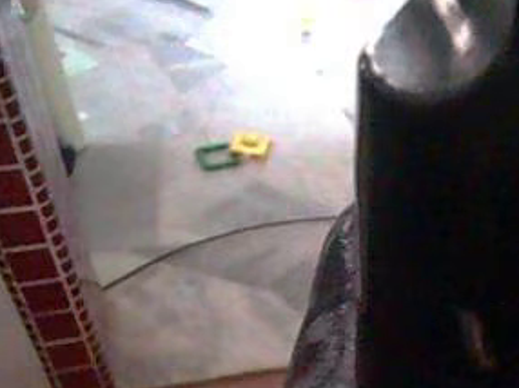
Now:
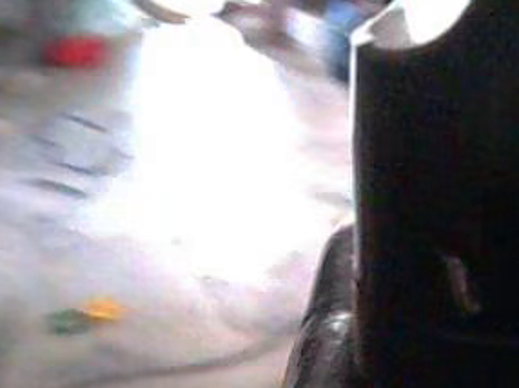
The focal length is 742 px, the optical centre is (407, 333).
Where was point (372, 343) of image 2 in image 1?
on the gripper
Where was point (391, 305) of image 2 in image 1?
on the gripper
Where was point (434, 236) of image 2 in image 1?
on the gripper
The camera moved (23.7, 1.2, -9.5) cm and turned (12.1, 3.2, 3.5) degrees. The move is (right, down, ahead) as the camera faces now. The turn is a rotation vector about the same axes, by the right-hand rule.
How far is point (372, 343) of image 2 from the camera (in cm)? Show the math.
In image 1: it moves with the camera, so can't triangulate
Depth by eye ≈ 6.3 cm
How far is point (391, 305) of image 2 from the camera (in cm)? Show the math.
In image 1: it moves with the camera, so can't triangulate
Depth by eye ≈ 6.0 cm
